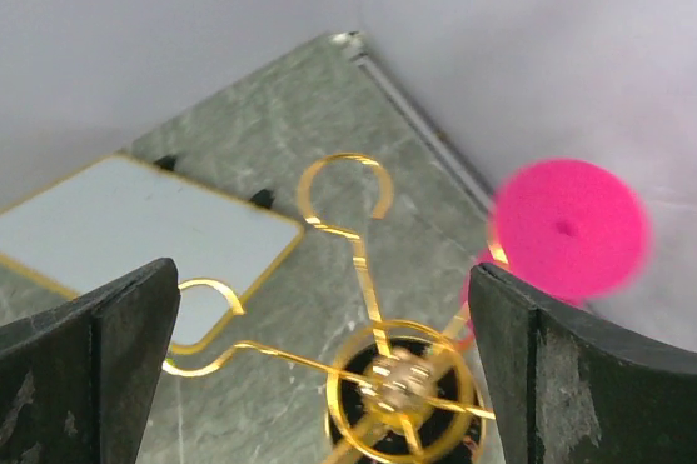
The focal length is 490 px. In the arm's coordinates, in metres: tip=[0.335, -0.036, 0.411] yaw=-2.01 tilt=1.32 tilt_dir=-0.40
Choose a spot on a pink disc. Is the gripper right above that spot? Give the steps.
Pink disc: pixel (571, 224)
Going straight down, the gripper lands at: (397, 389)
Offset right in the image ≈ 0.104 m
Offset up in the image ≈ 0.050 m
Image right, in the arm's axes = (cos(yaw), sin(yaw)) = (cos(-2.01), sin(-2.01)) = (-0.425, -0.905)
Image up, in the arm's axes = (-sin(yaw), cos(yaw)) = (0.905, -0.425)
Move = offset right × image right + offset up × image up = 0.104 × (-0.425, -0.905) + 0.050 × (0.905, -0.425) = (0.001, -0.115) m
New position = tip + move = (0.335, -0.036) + (0.001, -0.115) = (0.336, -0.151) m
Distance to move = √(0.001² + (-0.115)²) = 0.115 m
Lined up (within 0.02 m)? 0.115 ≥ 0.02, so no
